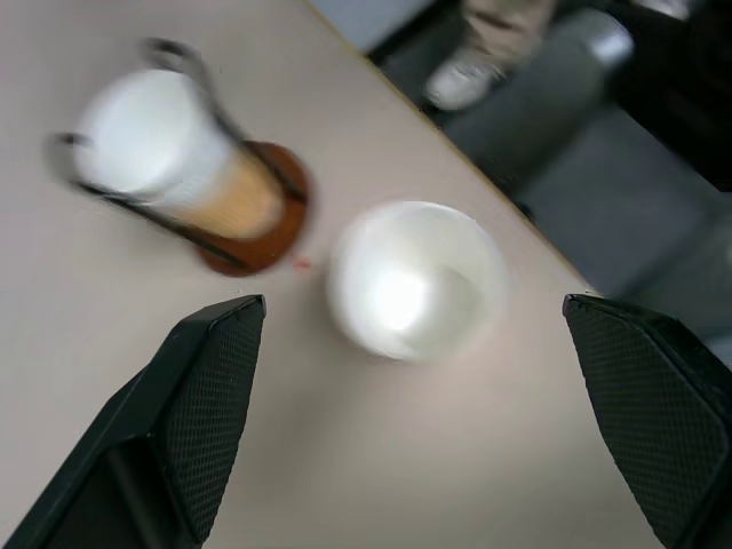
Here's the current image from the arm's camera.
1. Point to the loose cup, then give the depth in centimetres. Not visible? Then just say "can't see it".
(414, 281), 28.4 centimetres
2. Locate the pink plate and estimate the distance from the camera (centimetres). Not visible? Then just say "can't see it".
can't see it
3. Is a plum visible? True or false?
False.
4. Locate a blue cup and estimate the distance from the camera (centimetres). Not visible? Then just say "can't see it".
can't see it
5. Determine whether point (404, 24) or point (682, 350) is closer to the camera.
Point (682, 350).
